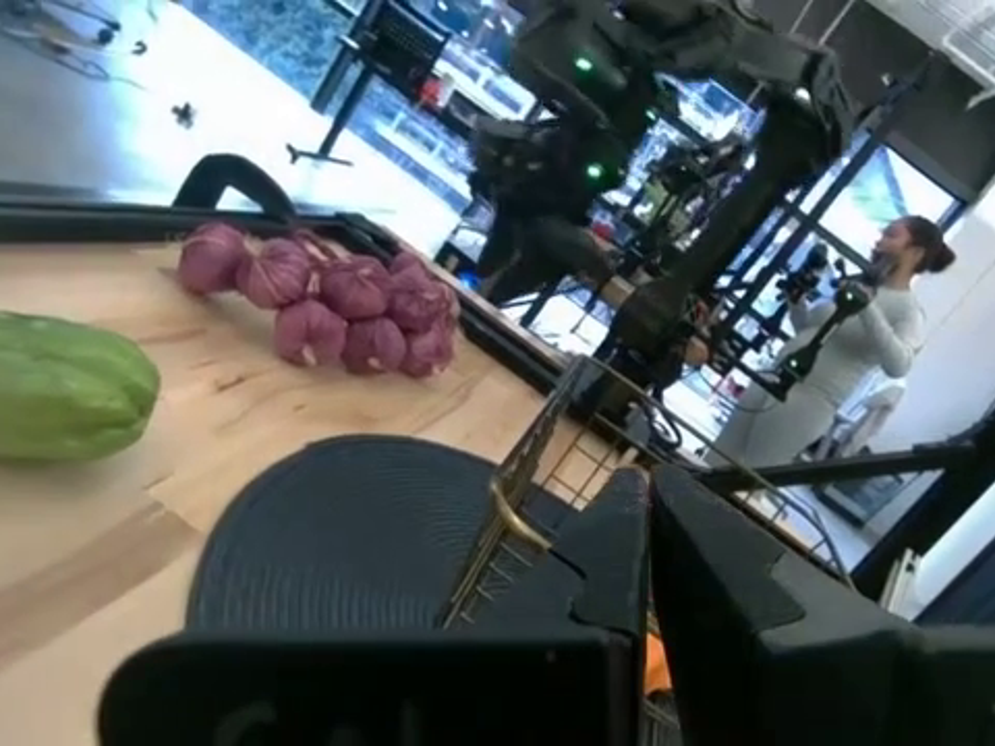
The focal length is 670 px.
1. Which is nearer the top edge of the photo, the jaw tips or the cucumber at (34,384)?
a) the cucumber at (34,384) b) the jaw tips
a
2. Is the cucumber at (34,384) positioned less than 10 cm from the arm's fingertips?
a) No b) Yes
a
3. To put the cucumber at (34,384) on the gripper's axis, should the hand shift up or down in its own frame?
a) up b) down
b
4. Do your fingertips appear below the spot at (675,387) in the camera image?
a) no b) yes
b
